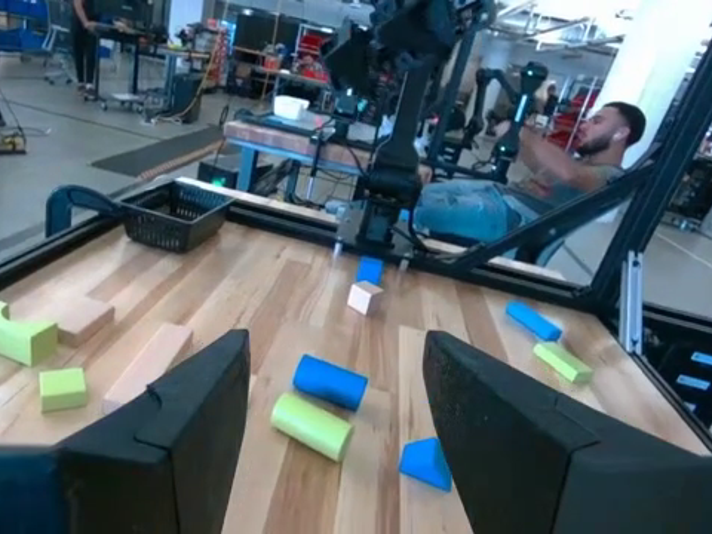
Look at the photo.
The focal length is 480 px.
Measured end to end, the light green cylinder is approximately 2.5 inches.
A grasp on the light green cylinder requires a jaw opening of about 1.1 inches.
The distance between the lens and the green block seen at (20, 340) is 15.2 inches.
